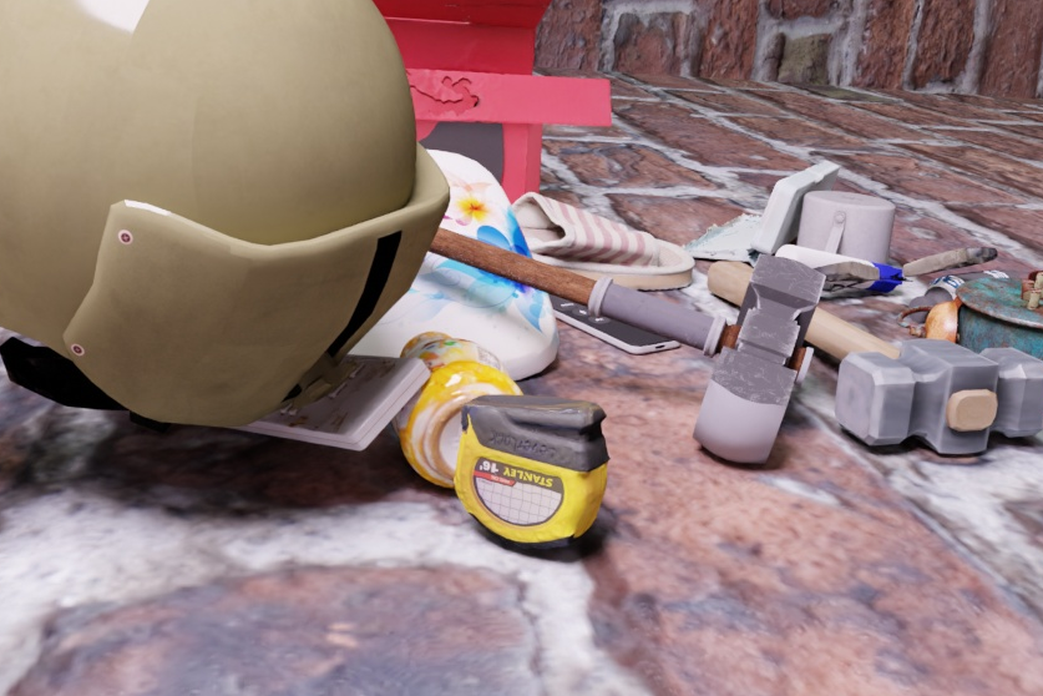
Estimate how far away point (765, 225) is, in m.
1.046
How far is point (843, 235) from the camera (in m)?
0.956
